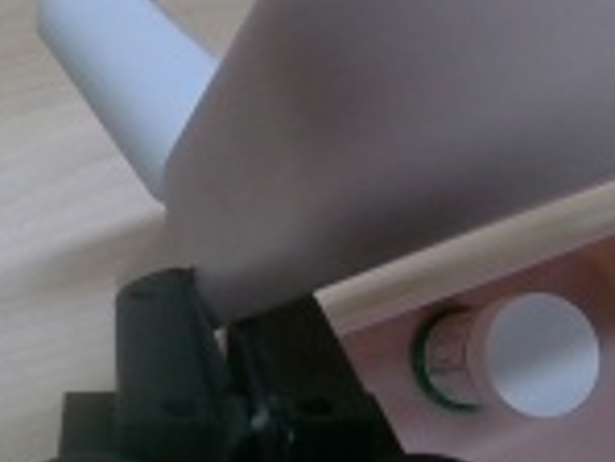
**Question:** How far does the point at (555,175) lie from the point of view of this shot?
(1) 10 mm (2) 75 mm (3) 39 mm (4) 20 mm
**Answer:** 2

**Question:** depth of the point at (390,360)
(1) 349 mm (2) 220 mm
**Answer:** 1

**Question:** Tell me which of the point at (2,402) and the point at (266,402) sits nearer to the lens.
(1) the point at (266,402) (2) the point at (2,402)
**Answer:** 1

**Question:** How far is the point at (84,228) from me, looking through this camera?
(1) 163 mm (2) 323 mm
**Answer:** 2

